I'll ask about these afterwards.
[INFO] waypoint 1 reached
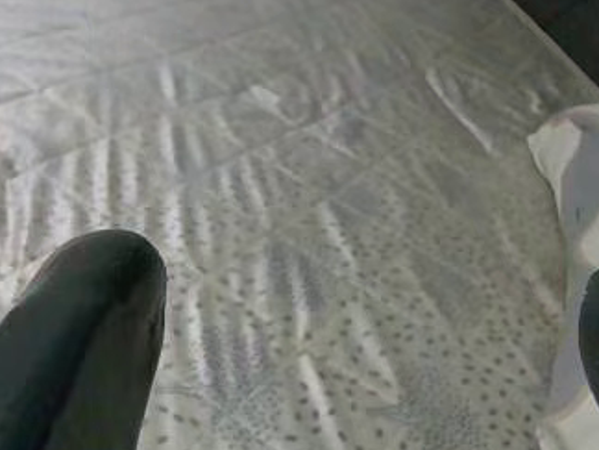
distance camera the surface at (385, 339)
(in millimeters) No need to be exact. 604
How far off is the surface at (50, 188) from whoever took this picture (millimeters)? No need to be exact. 645
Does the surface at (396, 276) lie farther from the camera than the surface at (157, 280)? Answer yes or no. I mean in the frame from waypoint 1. yes
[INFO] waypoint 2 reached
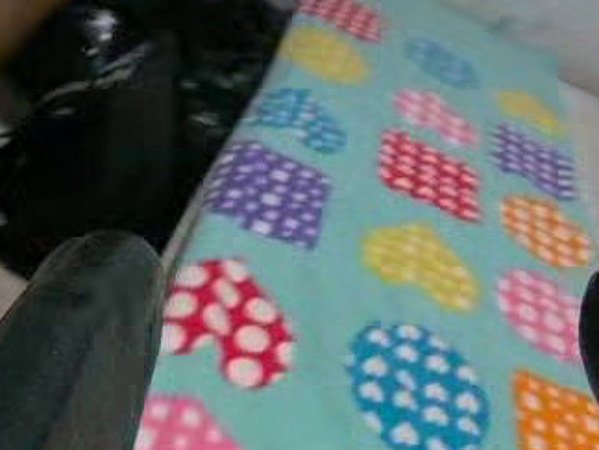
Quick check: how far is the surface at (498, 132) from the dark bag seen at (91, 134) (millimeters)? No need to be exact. 531
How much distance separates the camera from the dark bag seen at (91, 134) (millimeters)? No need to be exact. 896
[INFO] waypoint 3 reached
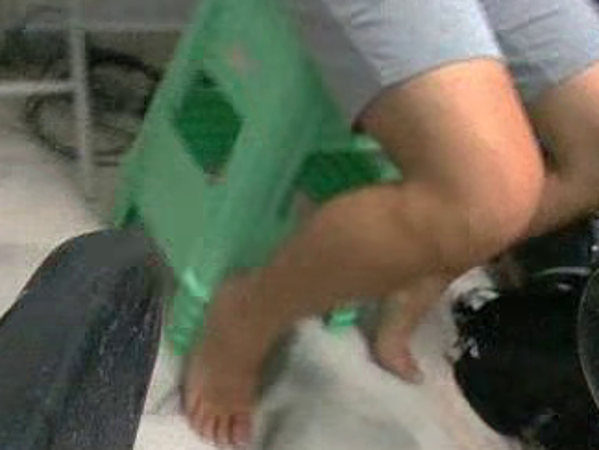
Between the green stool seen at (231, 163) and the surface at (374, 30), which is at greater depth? green stool seen at (231, 163)
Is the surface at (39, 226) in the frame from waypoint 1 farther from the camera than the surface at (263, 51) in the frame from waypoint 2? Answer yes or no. no
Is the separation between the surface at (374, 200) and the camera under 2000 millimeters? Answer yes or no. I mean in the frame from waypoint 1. yes
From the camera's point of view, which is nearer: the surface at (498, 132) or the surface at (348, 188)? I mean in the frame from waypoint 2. surface at (348, 188)
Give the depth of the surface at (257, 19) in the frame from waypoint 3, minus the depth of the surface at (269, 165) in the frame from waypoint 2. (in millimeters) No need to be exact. 171
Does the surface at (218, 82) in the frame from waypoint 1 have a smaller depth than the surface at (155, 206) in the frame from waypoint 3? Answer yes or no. yes
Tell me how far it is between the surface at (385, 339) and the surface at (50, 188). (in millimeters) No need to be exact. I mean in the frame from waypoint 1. 308
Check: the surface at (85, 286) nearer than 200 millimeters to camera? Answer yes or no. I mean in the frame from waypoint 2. yes
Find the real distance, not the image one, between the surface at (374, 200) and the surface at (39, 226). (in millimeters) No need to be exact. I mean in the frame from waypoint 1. 323
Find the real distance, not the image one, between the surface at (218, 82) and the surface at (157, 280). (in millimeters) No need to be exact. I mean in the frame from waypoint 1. 787
